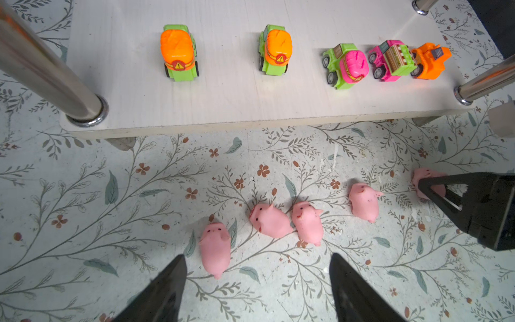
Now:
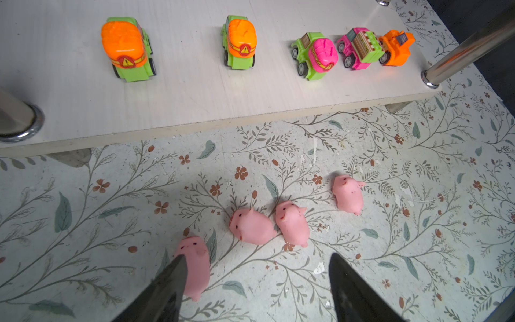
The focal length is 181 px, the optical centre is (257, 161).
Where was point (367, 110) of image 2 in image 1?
[392, 121]
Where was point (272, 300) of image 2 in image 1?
[282, 290]
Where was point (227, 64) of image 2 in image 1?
[261, 70]
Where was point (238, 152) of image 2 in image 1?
[262, 150]
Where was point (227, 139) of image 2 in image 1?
[253, 137]
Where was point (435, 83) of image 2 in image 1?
[469, 100]
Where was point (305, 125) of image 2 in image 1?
[327, 130]
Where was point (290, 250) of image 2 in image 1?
[303, 247]
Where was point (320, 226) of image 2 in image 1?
[334, 229]
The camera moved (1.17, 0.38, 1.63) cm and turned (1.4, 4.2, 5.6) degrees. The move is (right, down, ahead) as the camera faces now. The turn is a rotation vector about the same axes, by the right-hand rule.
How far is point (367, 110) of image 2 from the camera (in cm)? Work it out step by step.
Same point in image 1: (392, 121)
Lens distortion: small
With the camera's turn undone = (392, 121) rotated by (-1.4, -4.2, -5.6) degrees = (368, 116)
Parallax in y = 116 - 110 = 6 px, too small to triangulate
Depth ≈ 31.2 cm
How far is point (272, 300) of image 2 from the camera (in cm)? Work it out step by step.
Same point in image 1: (282, 290)
Lens distortion: small, but non-square pixels can throw off triangulation
Depth ≈ 18.9 cm
